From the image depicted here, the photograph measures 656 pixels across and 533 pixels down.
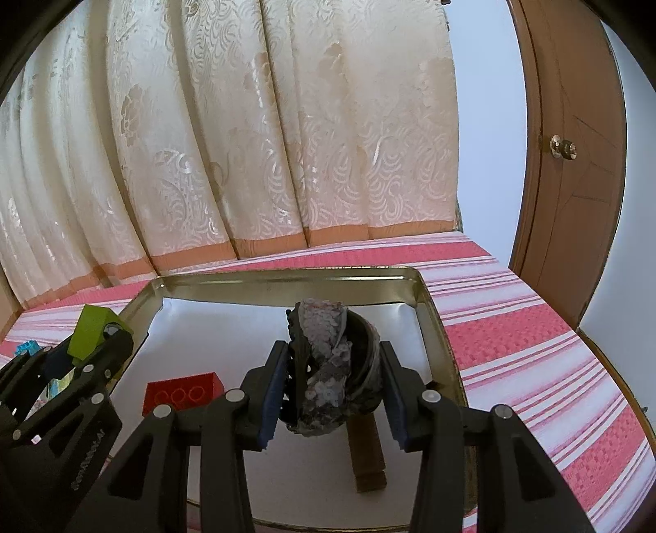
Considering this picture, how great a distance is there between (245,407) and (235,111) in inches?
12.83

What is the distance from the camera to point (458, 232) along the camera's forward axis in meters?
0.401

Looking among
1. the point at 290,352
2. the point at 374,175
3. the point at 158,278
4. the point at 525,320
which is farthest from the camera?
the point at 374,175

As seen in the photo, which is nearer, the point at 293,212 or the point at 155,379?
the point at 155,379

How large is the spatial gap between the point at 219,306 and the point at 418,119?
349mm

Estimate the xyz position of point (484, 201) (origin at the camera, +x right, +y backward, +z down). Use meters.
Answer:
(0.324, -0.443, -0.173)

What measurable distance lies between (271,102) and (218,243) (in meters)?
0.218

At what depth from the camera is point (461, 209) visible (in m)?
0.451

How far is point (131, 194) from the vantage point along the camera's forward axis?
0.282 m

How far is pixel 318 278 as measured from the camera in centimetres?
23.5

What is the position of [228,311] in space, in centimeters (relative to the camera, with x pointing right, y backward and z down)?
(-10.8, -25.1, 3.0)

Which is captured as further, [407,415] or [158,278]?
[158,278]

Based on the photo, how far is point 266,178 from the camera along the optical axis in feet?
1.011

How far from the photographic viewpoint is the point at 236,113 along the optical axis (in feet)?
0.821

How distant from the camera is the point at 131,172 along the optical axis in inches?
10.29

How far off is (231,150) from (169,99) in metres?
0.122

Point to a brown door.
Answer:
(574, 164)

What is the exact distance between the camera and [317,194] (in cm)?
32.6

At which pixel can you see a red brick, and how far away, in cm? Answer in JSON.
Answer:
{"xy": [183, 392], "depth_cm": 14.7}

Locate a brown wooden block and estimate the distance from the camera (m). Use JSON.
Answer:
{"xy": [367, 459], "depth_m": 0.108}
